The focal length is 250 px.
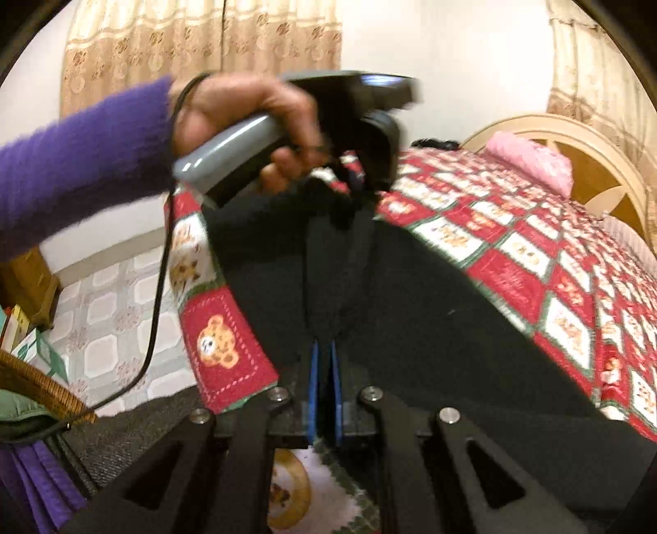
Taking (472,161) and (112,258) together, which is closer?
(472,161)

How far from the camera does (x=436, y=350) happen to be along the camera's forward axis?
0.135 m

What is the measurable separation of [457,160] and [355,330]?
0.785m

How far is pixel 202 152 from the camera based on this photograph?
0.128 metres

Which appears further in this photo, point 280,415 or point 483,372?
point 483,372

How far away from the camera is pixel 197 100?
120mm

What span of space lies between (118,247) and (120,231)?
0.099 m

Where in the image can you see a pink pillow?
(530, 160)

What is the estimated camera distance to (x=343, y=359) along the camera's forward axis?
0.326 feet

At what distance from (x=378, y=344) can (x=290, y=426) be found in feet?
0.277

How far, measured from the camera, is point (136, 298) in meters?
1.000

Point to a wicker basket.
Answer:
(37, 386)

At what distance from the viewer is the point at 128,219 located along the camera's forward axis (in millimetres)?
1173

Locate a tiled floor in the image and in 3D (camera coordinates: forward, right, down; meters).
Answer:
(107,312), at (0.900, -1.057, 0.159)

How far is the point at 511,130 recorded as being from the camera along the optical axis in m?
1.124

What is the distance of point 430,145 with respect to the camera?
142.8 centimetres

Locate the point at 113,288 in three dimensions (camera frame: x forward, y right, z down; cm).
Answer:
(102.2, -113.1, 4.4)

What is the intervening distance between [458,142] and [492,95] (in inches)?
20.36

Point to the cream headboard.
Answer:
[554,127]

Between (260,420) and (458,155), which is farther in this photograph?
(458,155)

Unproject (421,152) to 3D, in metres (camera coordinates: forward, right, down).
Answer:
(0.632, 0.295, -0.378)
